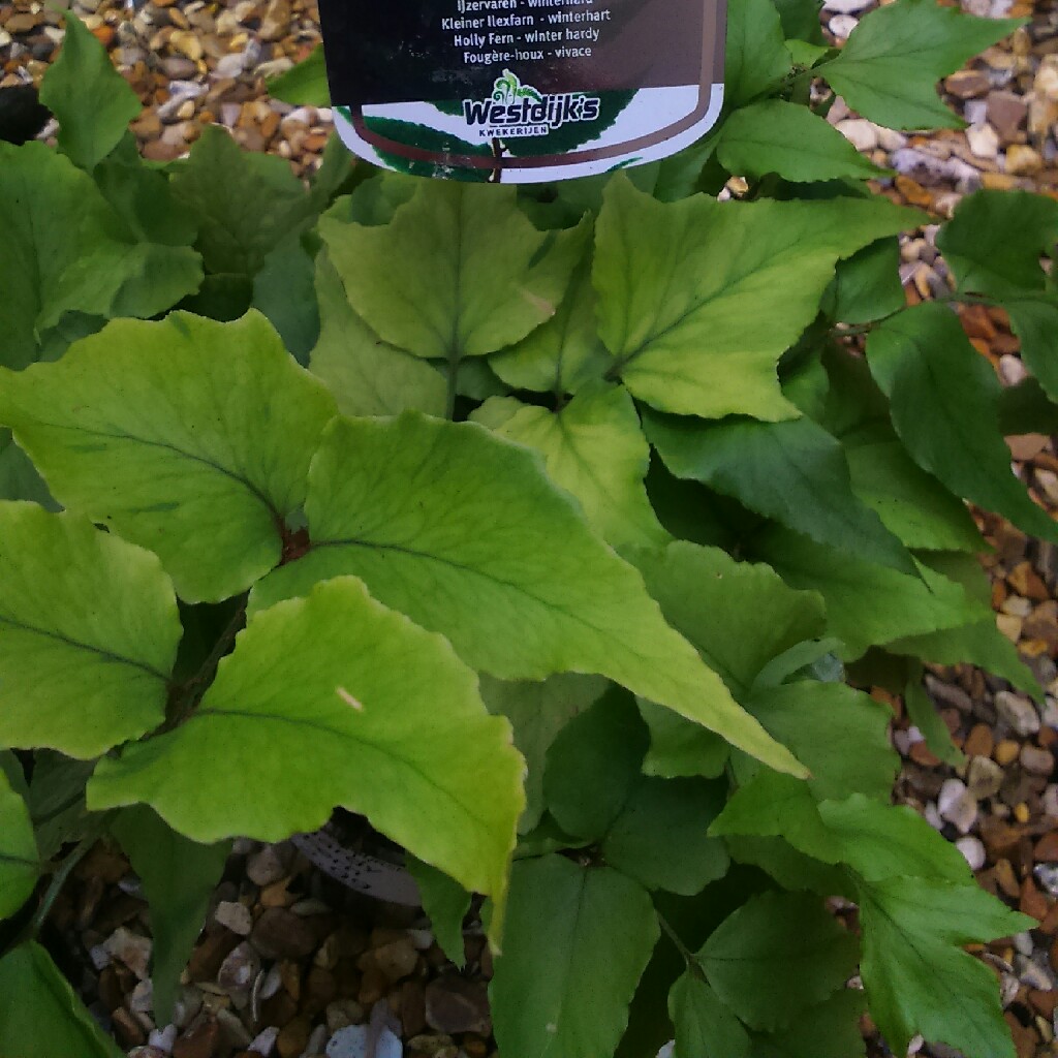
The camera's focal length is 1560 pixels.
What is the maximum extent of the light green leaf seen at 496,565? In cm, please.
10.0 cm
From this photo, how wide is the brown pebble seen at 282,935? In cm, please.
1.4 cm
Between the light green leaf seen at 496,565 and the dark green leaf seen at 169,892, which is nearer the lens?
The light green leaf
